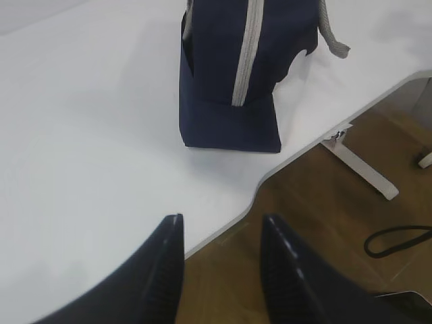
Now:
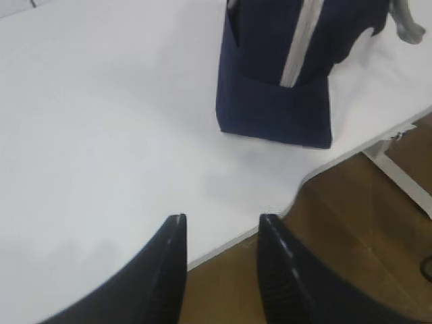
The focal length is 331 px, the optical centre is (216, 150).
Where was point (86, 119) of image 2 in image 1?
[59, 144]
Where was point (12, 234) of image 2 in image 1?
[2, 258]
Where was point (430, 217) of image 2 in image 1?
[386, 197]
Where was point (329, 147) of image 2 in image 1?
[279, 151]
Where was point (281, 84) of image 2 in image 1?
[232, 104]
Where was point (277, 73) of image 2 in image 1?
[228, 95]
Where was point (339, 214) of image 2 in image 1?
[305, 202]
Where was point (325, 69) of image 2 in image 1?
[268, 88]
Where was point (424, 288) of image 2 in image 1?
[385, 262]
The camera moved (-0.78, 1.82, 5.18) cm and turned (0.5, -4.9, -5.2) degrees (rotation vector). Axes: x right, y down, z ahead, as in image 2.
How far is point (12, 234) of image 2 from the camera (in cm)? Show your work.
Match in image 1: (2, 258)
Lens distortion: small
With the camera's turn undone = (2, 258) rotated by (-0.5, 4.9, 5.2) degrees = (31, 238)
Shift in x = 31 - 12 = 19 px
Pixels from centre = 31 - 216 = -185 px
Depth = (focal length * move right - pixels from centre * move ahead) / shift = (331 * (-0.78) - (-185) * 5.18) / 19 = (-258.18 - (-958.3)) / 19 = 700.12 / 19 = 36.8 cm
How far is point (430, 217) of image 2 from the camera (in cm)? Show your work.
Match in image 1: (386, 197)
Lens distortion: small
With the camera's turn undone = (386, 197) rotated by (-0.5, 4.9, 5.2) degrees = (418, 220)
Shift in x = 418 - 430 = -12 px
Pixels from centre = 418 - 216 = 202 px
Depth = (focal length * move right - pixels from centre * move ahead) / shift = (331 * (-0.78) - 202 * 5.18) / (-12) = (-258.18 - 1046.36) / (-12) = -1304.54 / (-12) = 108.7 cm
